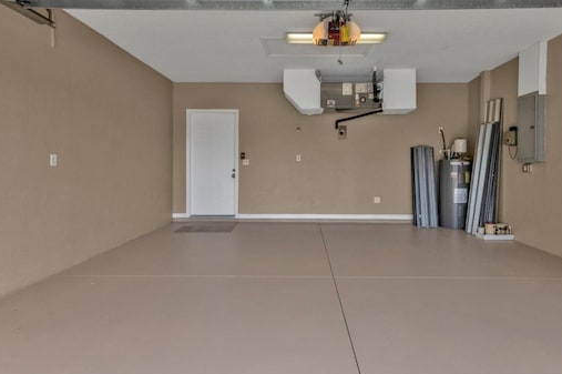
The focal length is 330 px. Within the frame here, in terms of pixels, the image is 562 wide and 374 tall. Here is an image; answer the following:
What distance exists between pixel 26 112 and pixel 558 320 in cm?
460

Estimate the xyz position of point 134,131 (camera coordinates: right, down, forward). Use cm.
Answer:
(-218, -84, 497)

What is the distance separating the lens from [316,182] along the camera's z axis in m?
6.45

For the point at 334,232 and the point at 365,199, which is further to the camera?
the point at 365,199

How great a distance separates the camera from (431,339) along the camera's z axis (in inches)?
81.1

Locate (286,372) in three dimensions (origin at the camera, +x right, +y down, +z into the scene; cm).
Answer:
(3, 98, 177)

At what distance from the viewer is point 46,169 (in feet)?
10.7

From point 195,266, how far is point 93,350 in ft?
5.23

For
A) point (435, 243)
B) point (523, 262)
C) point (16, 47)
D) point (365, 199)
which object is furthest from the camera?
point (365, 199)

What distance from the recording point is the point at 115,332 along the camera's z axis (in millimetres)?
2226

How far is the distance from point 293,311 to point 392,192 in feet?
14.7

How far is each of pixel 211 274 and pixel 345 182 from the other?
378 cm

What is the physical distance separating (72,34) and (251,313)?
3466 mm

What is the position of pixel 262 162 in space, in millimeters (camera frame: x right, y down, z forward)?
(-361, -489, 6477)

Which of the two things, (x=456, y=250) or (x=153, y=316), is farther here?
(x=456, y=250)

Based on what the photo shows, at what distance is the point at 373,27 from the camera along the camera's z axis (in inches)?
145

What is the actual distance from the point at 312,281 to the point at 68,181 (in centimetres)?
276

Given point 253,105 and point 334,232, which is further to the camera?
point 253,105

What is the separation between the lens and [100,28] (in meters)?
3.89

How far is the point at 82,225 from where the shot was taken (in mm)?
3830

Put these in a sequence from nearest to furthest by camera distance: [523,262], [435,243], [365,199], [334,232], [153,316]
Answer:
1. [153,316]
2. [523,262]
3. [435,243]
4. [334,232]
5. [365,199]

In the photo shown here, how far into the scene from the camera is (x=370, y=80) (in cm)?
570

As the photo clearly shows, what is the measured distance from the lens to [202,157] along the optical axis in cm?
660
